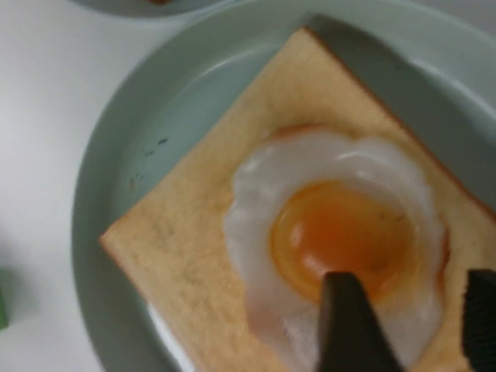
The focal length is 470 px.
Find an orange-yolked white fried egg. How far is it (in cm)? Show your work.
Location: (336, 237)
Edges: (227, 250), (444, 243)
Apparent size = √((444 − 227)² + (250 − 243)²) = 217 px
Real size ≈ 6.9 cm
Depth = focal length × real size / apparent size = 470 × 6.9 / 217 = 14.9 cm
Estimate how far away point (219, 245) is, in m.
0.168
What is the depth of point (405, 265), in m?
0.140
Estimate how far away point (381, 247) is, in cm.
14.0
